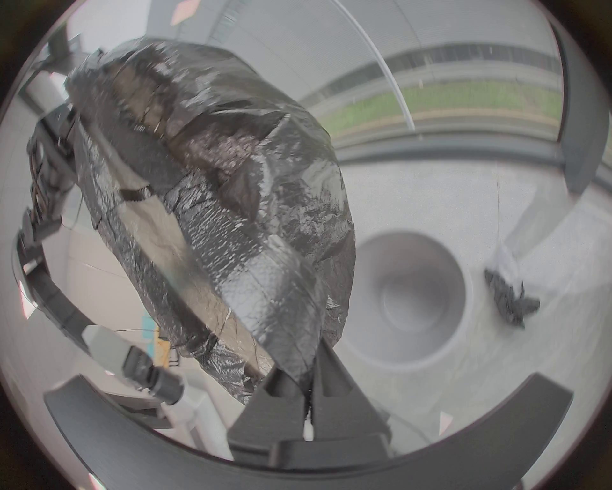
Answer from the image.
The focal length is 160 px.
- What's the length of the vector from point 400,202 to point 363,243? Give it in centimeters.
= 31.0
- Need depth of point 369,113 from the camera. Give it in centimeters.
= 47.9
- I'd like to know which is nearer the camera: point 455,213 or point 413,130.
= point 455,213
- How far would I have to move to get from point 407,291 to point 357,129 in a straight line? Give it in centimeters.
= 63.3
